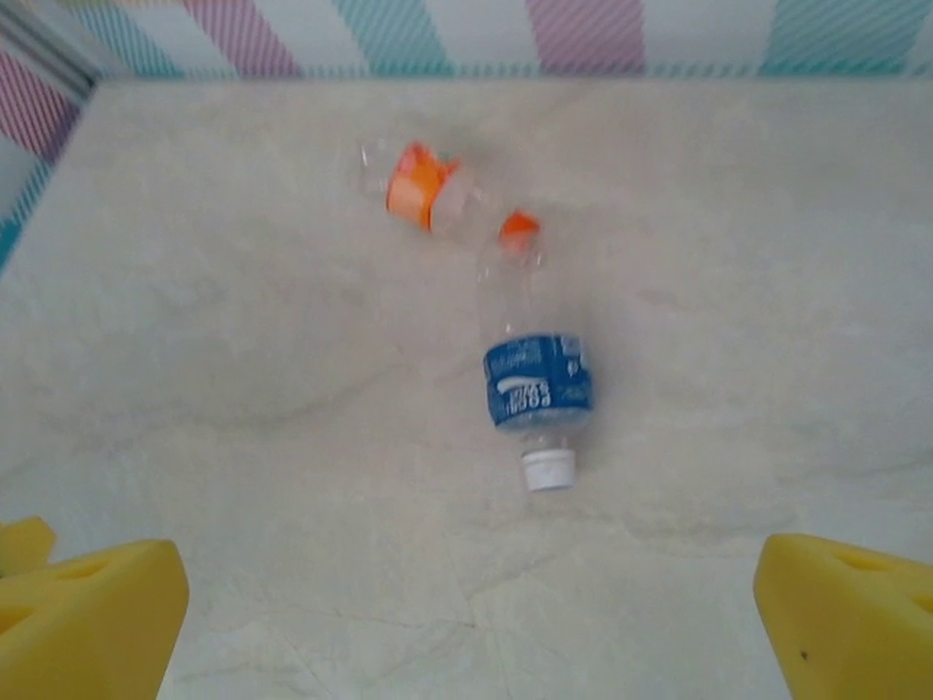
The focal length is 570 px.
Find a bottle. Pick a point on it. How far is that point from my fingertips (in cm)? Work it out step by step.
Where the fingertips would meet: at (468, 568), depth ~ 9.3 cm
Bottle: at (540, 382), depth ~ 33.3 cm
Forward = object depth - fingertip depth = 33.3 - 9.3 = 24.0 cm
Right of the fingertips ~ 4.5 cm
Down from the fingertips ~ -1.7 cm
Straight-line distance = sqrt(forward**2 + right**2 + down**2) = sqrt(24.0**2 + 4.5**2 + (-1.7)**2) = 24.5 cm
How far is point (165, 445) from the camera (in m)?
0.485
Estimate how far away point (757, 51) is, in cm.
41.9
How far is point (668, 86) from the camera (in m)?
0.438
